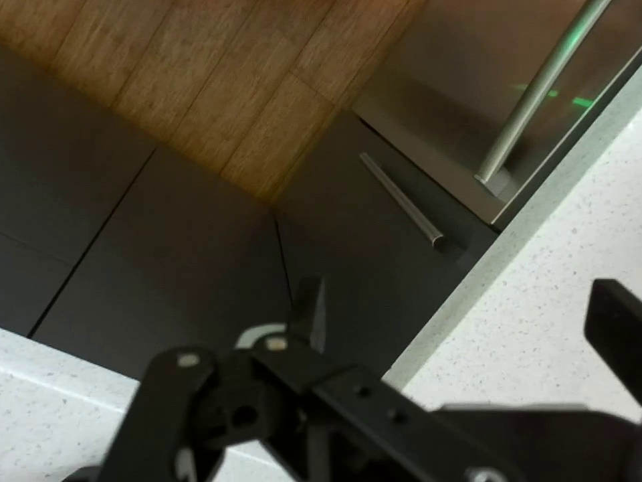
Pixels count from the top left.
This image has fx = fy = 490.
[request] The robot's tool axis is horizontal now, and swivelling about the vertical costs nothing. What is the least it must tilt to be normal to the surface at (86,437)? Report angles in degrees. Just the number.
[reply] 90
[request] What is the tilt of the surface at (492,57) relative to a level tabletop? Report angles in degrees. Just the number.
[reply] 89
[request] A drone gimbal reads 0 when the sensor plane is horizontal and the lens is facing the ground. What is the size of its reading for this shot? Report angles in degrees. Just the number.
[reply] 23
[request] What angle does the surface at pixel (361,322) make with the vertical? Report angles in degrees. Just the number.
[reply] 1
